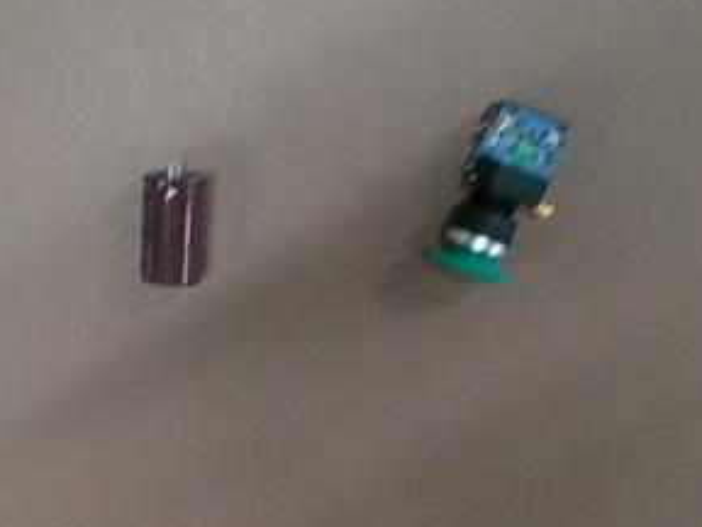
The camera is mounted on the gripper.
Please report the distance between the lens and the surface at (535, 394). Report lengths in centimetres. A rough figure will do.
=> 49 centimetres.
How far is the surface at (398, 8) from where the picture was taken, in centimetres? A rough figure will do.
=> 45 centimetres.
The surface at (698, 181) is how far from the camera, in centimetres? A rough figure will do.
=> 48 centimetres.
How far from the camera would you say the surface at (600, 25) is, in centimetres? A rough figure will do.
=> 46 centimetres.
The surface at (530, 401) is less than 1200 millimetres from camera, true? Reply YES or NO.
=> YES.
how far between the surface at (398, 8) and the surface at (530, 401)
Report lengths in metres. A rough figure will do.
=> 0.20 metres.
